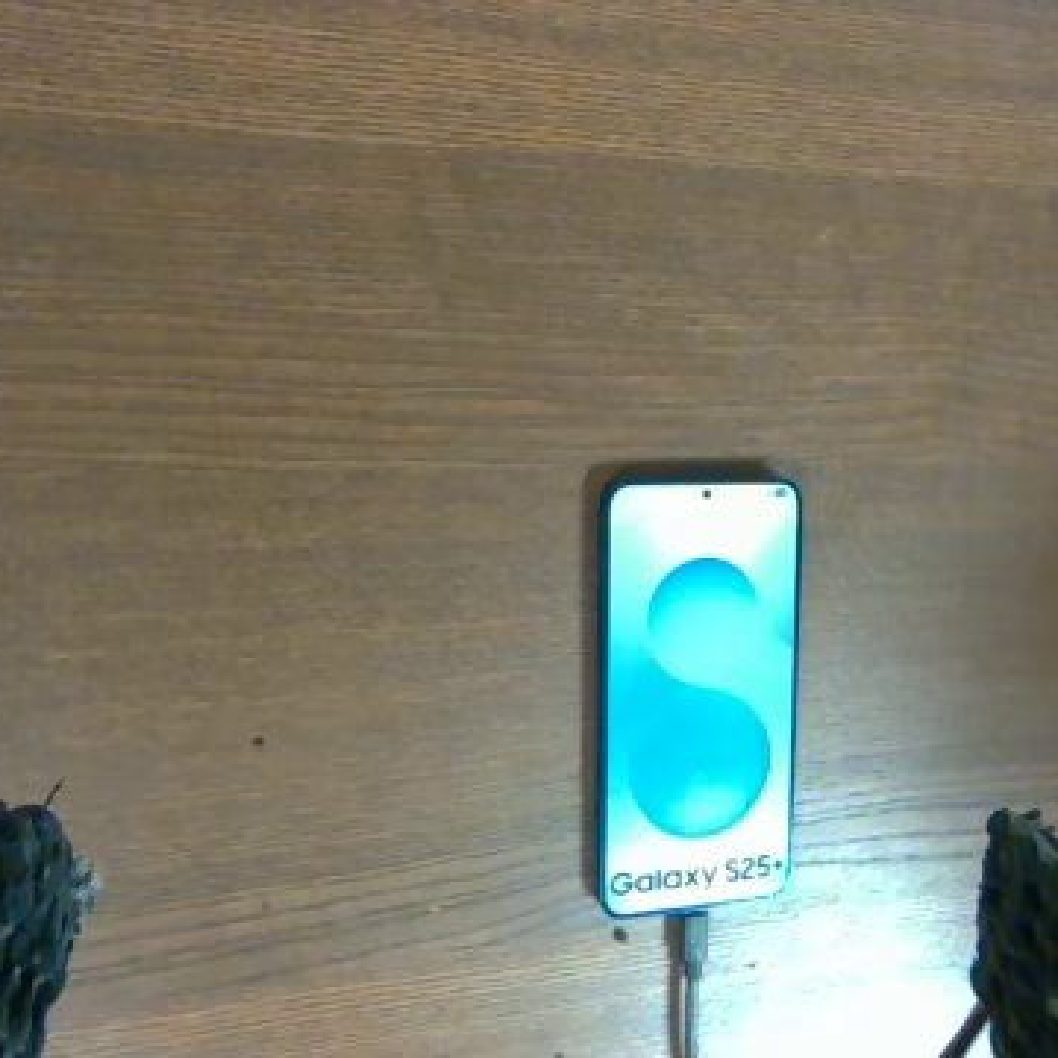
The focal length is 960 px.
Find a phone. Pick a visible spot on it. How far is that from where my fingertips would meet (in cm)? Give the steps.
Where the fingertips would meet: at (535, 869), depth ~ 9.5 cm
Phone: at (703, 539), depth ~ 33.7 cm
Ahead = object depth - fingertip depth = 33.7 - 9.5 = 24.2 cm
Right of the fingertips ~ 5.7 cm
Down from the fingertips ~ -3.1 cm
Straight-line distance = sqrt(ahead**2 + right**2 + down**2) = sqrt(24.2**2 + 5.7**2 + (-3.1)**2) = 25.1 cm
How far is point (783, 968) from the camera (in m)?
0.374
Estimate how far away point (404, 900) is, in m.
0.328
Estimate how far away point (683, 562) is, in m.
0.336
